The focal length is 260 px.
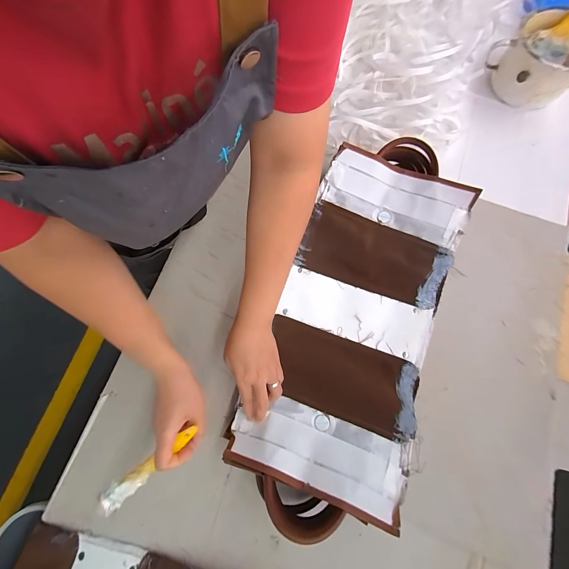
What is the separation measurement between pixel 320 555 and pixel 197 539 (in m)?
0.172

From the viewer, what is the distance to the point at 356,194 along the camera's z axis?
1.422ft

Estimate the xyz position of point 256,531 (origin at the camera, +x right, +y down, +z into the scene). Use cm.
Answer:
(-3.9, 34.9, 36.9)

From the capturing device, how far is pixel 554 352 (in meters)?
0.415

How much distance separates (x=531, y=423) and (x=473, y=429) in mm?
81

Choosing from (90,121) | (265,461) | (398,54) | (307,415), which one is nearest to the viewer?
(90,121)

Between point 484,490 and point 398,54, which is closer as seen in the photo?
point 484,490

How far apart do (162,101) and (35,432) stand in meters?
1.559

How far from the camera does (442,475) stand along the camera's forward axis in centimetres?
38.9

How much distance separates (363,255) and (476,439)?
327mm

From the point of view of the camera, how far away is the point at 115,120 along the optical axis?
0.536 ft

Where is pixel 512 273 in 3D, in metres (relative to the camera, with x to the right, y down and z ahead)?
(0.392, -0.019, 0.448)

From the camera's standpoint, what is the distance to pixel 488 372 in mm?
403

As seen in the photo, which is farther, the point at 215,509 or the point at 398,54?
the point at 398,54

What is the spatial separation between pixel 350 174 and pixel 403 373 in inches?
12.87

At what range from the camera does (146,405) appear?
1.333 feet

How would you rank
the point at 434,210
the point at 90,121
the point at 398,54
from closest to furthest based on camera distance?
the point at 90,121 → the point at 434,210 → the point at 398,54

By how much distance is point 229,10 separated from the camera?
0.145 meters

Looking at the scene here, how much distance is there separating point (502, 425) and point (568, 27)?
2.365 ft

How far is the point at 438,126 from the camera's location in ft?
1.745

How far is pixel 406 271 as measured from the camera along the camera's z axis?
1.407ft

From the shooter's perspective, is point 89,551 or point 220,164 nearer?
point 220,164

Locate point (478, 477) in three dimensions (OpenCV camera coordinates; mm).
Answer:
(283, 282, 381)
